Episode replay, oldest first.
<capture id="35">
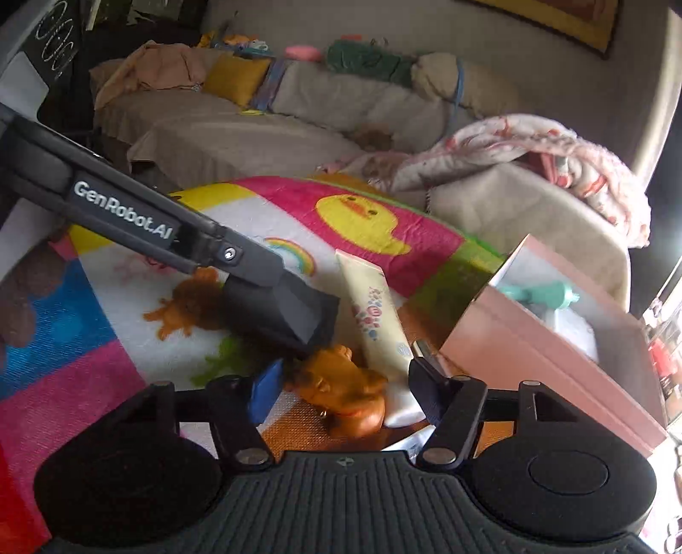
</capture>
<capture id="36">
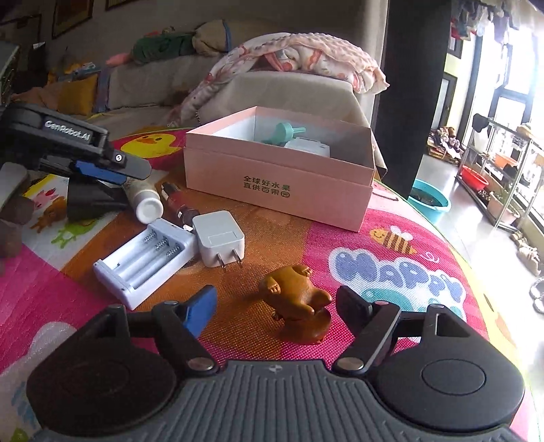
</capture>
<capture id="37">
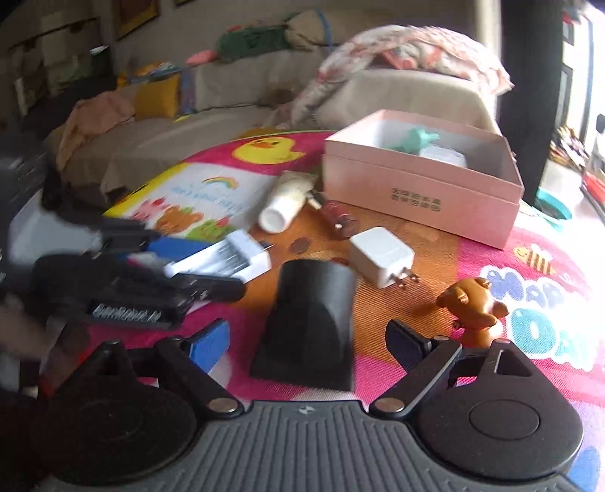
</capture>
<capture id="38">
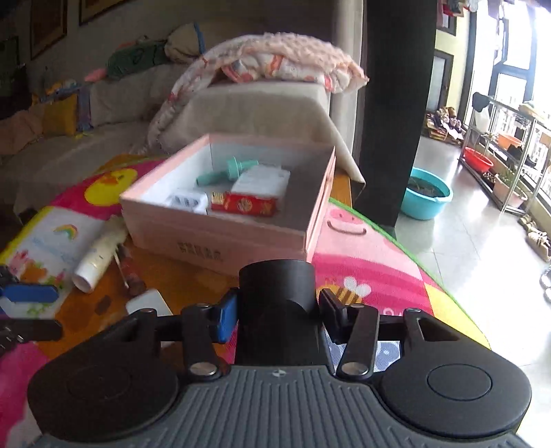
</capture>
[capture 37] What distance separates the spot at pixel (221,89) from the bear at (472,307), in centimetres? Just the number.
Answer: 150.5
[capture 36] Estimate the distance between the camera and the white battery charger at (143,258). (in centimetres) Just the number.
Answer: 17.9
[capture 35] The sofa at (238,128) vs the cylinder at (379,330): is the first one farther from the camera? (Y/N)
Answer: Y
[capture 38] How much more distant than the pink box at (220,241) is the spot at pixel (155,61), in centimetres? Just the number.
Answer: 68.5
